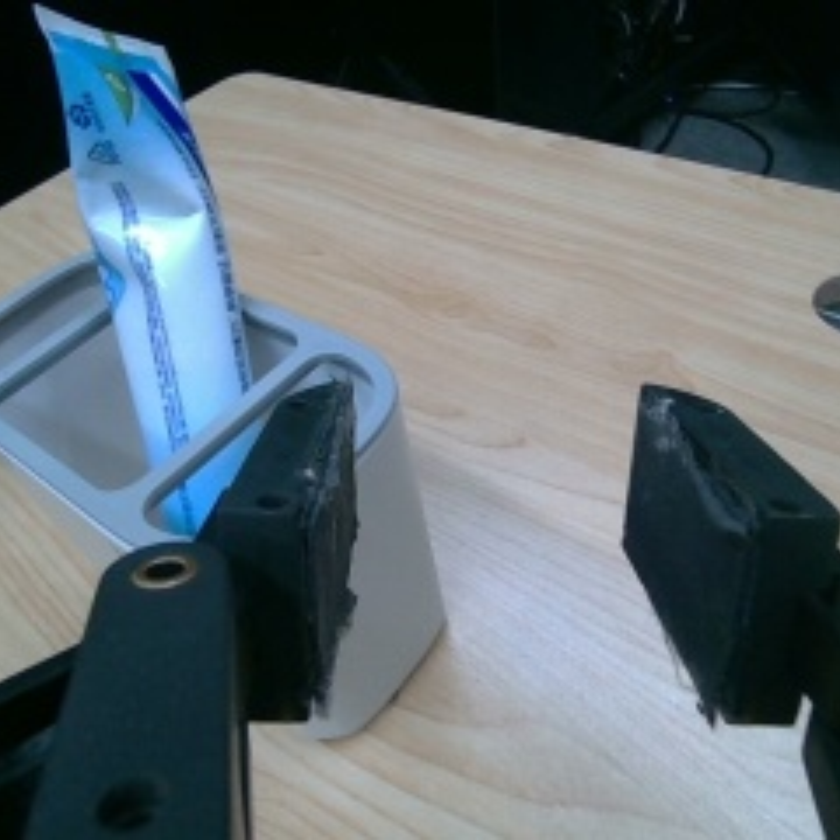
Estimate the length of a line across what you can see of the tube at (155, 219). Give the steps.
True size ≈ 3.8 cm
Edge pixels: (91, 237), (216, 203)
Apparent size = sqrt((216 - 91)^2 + (237 - 203)^2) = 130 px
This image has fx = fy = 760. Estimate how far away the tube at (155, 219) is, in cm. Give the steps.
Depth = focal length * true size / apparent size = 760 * 3.8 / 130 = 22.2 cm
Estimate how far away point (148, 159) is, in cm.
19.9
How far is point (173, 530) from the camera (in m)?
0.18
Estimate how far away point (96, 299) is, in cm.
26.2
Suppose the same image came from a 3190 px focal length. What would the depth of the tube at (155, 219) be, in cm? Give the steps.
Depth = focal length * true size / apparent size = 3190 * 3.8 / 130 = 93.2 cm
